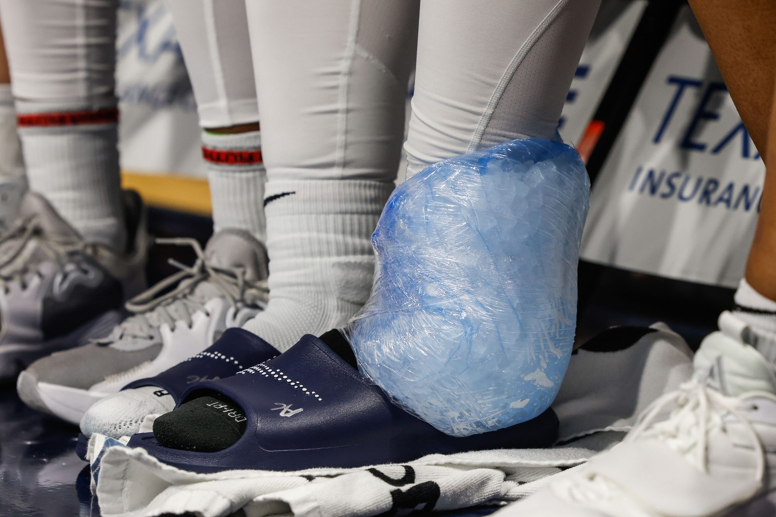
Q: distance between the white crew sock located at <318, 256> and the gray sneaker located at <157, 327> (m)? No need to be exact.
0.17

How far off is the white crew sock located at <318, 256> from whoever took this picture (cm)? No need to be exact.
80

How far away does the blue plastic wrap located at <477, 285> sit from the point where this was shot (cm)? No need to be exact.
67

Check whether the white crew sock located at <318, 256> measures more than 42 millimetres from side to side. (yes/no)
Yes.

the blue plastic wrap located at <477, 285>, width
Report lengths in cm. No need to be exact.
13

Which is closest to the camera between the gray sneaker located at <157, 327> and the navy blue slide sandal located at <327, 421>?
navy blue slide sandal

